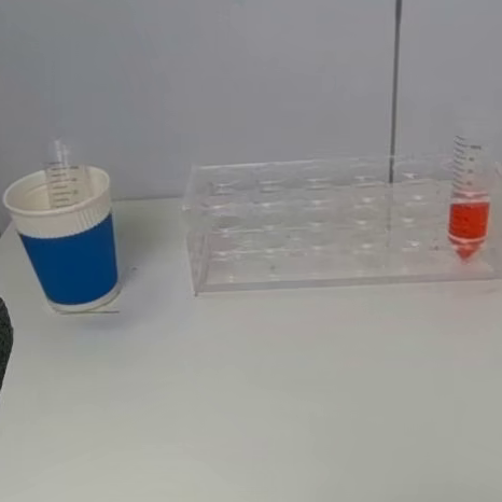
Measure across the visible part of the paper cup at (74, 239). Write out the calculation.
Actual size ~ 6.7 cm
Opposite edges: (24, 245), (114, 236)
Size in the image = sqrt((114 - 24)**2 + (245 - 236)**2) = 90 px
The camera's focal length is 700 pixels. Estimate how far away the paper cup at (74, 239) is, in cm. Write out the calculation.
Distance from the camera = focal length * actual size / size in the image = 700 * 6.7 / 90 = 52.1 cm
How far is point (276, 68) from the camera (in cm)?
61.6
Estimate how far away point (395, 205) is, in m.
0.606
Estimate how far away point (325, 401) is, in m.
0.454
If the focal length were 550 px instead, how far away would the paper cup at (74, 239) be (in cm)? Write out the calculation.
Distance from the camera = focal length * actual size / size in the image = 550 * 6.7 / 90 = 40.9 cm
